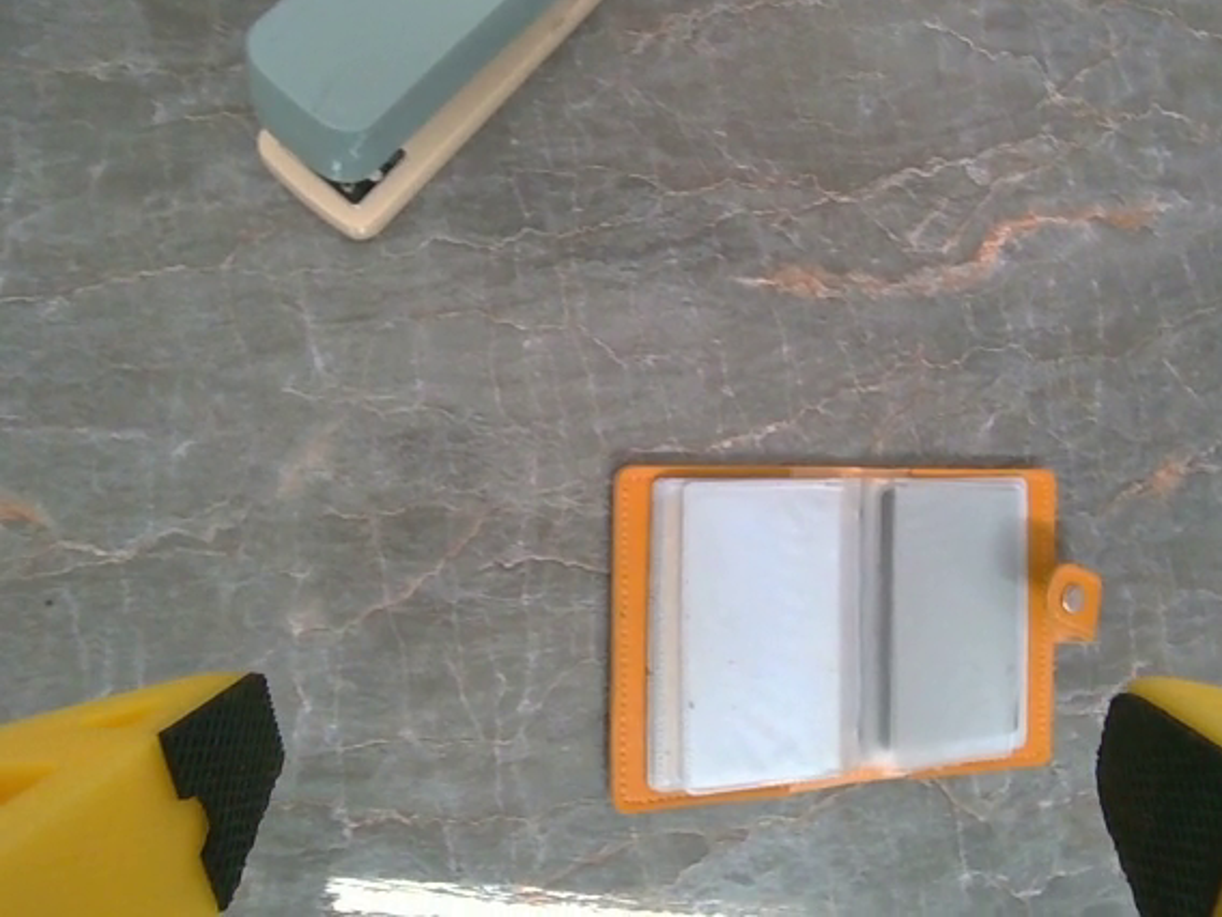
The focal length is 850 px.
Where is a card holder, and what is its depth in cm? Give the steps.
Pixel: (825, 627)
Edge pixels: (853, 780), (857, 470)
Span in pixels = sqrt((857 - 853)^2 + (780 - 470)^2) = 310 px
Physical span: about 10.0 cm
Distance = focal length * physical span / span in pixels = 850 * 10.0 / 310 = 27.4 cm
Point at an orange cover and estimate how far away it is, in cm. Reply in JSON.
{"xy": [1068, 614], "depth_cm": 27.5}
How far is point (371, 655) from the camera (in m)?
0.243
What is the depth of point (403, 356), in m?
0.249
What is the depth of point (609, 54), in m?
0.271
